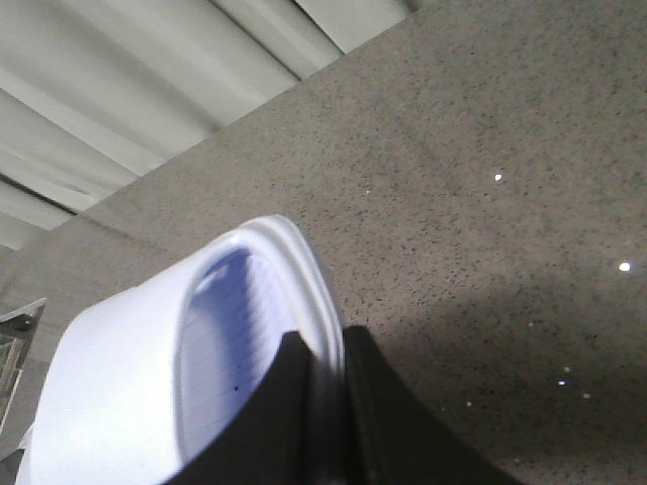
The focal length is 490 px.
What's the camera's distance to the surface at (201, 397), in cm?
15.0
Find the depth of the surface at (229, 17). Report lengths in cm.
61.4
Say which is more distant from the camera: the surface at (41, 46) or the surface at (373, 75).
surface at (41, 46)
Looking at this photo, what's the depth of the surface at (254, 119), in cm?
70.7
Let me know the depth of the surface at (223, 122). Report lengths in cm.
76.3
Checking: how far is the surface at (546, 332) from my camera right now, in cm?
31.8
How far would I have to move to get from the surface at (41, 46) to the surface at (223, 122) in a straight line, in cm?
25.6
